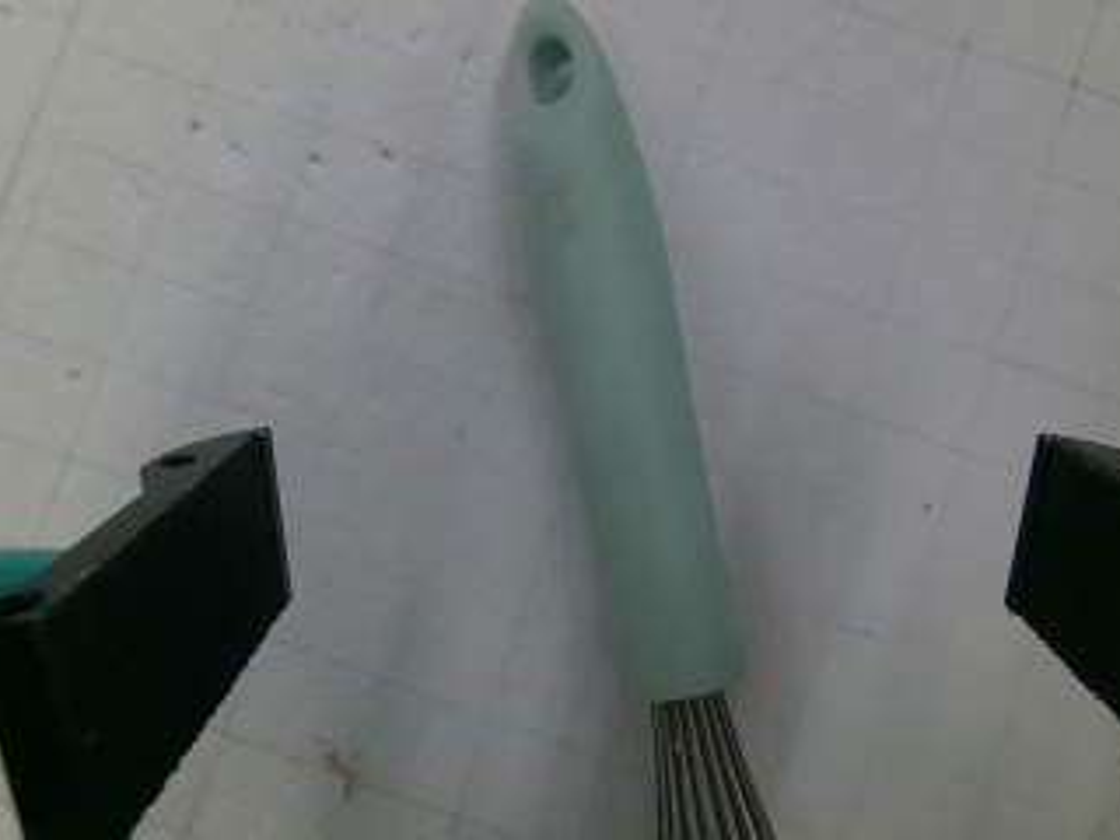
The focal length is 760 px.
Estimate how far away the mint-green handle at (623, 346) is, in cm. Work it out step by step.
Actual size ≈ 2.2 cm
Opposite edges: (555, 360), (679, 335)
Size in the image = √((679 - 555)² + (360 - 335)²) = 126 px
Depth = focal length · actual size / size in the image = 760 · 2.2 / 126 = 13.3 cm
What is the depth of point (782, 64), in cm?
15.4
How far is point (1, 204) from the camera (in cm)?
15.2
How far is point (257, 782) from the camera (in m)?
0.146
